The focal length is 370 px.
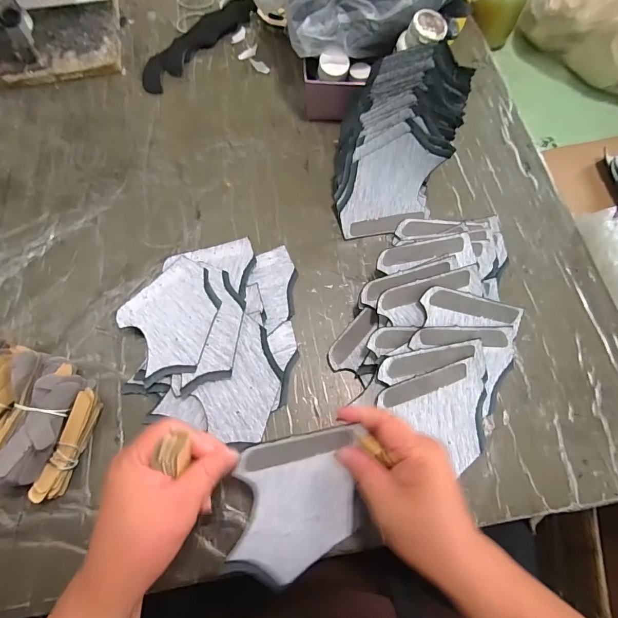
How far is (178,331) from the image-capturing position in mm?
386

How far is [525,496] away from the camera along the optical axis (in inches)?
13.30

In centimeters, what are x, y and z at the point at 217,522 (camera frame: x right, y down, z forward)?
(-8.2, 19.3, 33.3)

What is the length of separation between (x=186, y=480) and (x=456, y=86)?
1.485ft

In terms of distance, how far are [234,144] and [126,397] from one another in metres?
0.342

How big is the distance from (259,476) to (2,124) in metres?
0.592

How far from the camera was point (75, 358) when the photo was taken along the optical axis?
0.392 m

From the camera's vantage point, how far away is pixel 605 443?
352 mm

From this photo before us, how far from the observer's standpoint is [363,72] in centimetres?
45.4

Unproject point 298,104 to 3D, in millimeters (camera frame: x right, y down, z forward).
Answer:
(-15, -287, 518)

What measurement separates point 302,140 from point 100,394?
1.291 ft

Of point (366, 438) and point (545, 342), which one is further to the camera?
point (545, 342)

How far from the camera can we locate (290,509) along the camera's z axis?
29.0 cm

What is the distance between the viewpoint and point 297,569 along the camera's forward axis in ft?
0.946

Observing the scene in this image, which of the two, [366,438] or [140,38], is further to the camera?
[140,38]

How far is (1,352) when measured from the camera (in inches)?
13.95

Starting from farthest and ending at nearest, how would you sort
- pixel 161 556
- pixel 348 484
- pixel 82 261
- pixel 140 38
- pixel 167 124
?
pixel 140 38 > pixel 167 124 > pixel 82 261 > pixel 348 484 > pixel 161 556

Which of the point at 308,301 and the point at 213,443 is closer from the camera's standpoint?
the point at 213,443

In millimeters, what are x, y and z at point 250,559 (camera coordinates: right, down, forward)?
(-45, 192, 282)

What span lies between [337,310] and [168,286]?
7.51 inches

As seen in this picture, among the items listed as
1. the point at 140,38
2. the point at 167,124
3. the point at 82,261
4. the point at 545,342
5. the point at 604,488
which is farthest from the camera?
the point at 140,38

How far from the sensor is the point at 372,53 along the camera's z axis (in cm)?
44.2

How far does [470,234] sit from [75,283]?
0.450 meters
